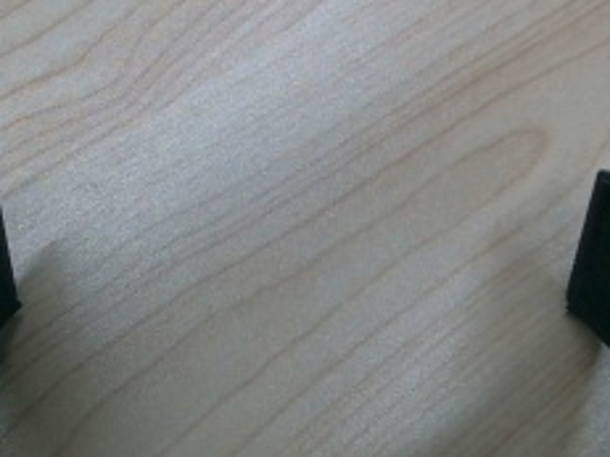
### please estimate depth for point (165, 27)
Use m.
0.115 m

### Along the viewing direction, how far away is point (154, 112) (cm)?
10.8 cm

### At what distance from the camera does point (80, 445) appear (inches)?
3.5 in

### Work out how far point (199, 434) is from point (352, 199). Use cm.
4.8 cm

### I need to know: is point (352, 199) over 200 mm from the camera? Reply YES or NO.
NO

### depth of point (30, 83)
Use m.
0.108 m

